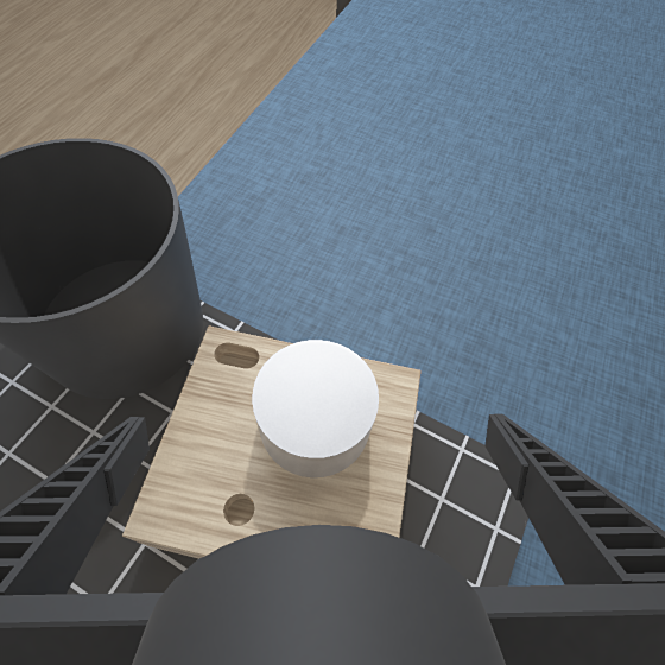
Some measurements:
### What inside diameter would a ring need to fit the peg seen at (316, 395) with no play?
roughly 4.8 cm

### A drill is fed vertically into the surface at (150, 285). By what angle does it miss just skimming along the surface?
roughly 3°

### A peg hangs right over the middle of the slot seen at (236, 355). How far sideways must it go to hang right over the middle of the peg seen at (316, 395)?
roughly 4.9 cm

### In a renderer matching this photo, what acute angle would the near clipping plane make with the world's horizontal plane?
roughly 30°

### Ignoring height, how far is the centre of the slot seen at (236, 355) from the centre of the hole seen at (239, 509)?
roughly 6.9 cm

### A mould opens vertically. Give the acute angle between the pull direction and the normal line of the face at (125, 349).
roughly 86°

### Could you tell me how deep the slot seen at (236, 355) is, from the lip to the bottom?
roughly 1.1 cm

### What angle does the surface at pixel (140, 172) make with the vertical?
roughly 4°

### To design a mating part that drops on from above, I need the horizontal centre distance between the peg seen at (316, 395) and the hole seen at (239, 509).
roughly 4.7 cm

